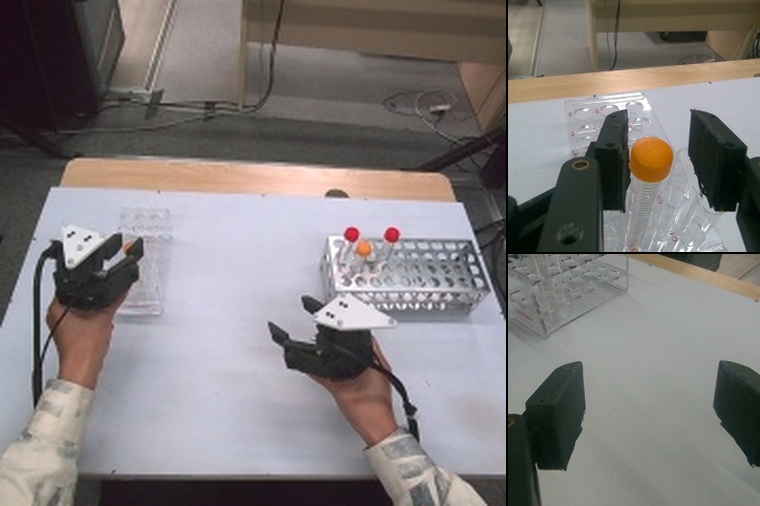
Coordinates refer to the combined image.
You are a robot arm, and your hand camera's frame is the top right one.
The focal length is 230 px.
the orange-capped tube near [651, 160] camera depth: 0.3 feet
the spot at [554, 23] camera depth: 7.9 feet
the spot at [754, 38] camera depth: 5.4 feet
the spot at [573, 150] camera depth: 0.6 feet
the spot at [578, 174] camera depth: 0.2 feet
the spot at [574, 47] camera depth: 6.5 feet
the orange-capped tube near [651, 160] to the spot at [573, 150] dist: 0.3 feet
